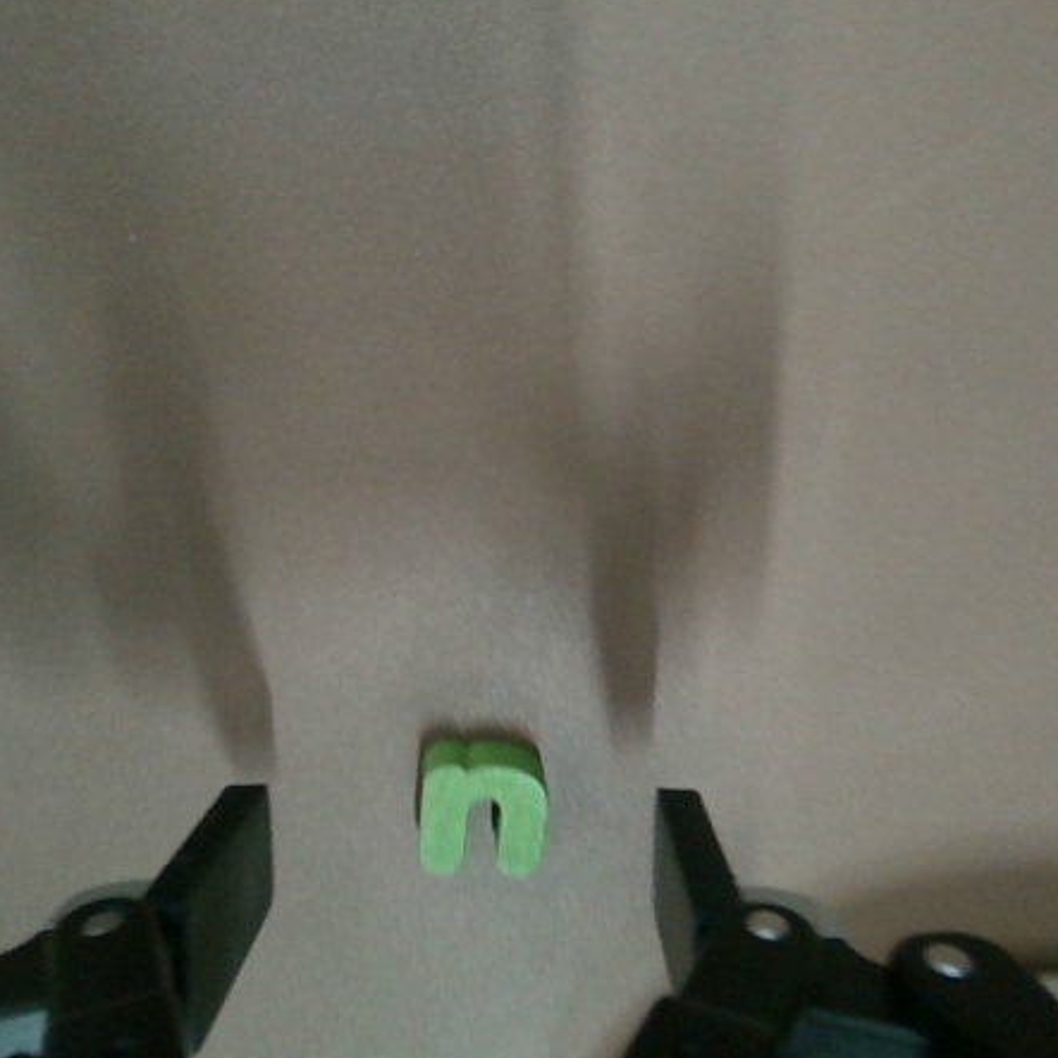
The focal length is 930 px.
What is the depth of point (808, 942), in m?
0.109
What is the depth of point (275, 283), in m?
0.142
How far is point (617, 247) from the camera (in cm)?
14.5
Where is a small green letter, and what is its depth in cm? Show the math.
Pixel: (488, 770)
Opposite edges: (421, 809), (545, 809)
Size in the image = 545 - 421 = 124 px
Actual size ≈ 2.3 cm
Depth = focal length × actual size / size in the image = 930 × 2.3 / 124 = 17.2 cm
